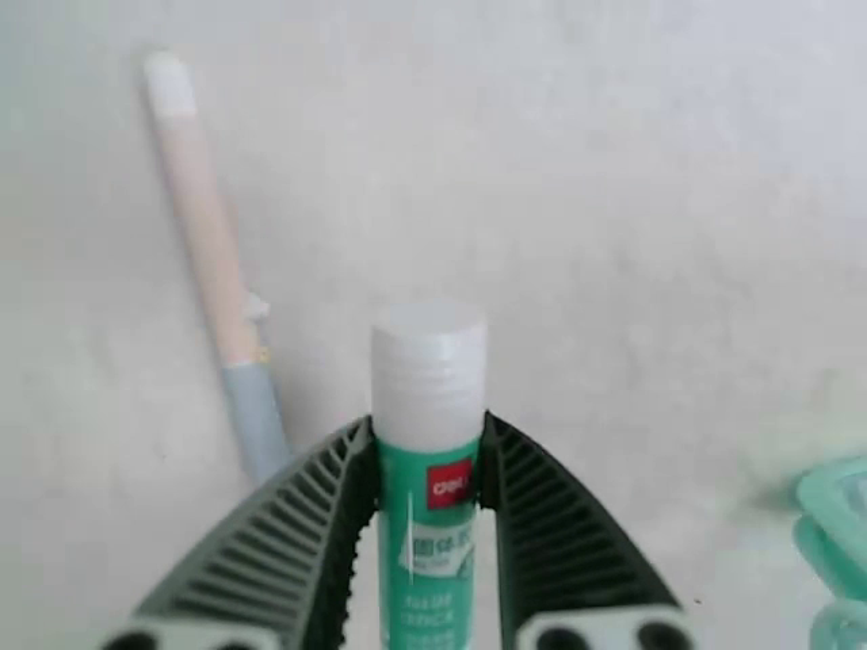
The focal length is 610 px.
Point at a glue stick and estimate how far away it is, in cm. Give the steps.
Pixel: (428, 344)
Edge pixels: (382, 475), (473, 475)
Size in pixels = 473 - 382 = 91 px
Real size ≈ 1.8 cm
Distance = focal length * real size / size in pixels = 610 * 1.8 / 91 = 12.1 cm
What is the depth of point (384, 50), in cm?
18.0
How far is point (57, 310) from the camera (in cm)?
19.5
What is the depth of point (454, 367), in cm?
11.4
